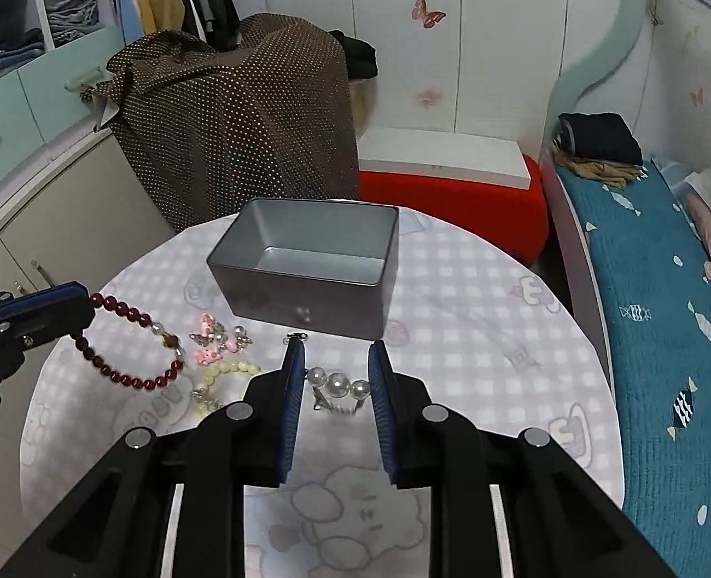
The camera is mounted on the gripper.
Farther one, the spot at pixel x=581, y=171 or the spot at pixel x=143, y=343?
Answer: the spot at pixel x=581, y=171
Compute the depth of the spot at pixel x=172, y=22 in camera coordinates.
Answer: 68.1 cm
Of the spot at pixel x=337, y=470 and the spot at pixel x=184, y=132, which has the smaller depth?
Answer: the spot at pixel x=337, y=470
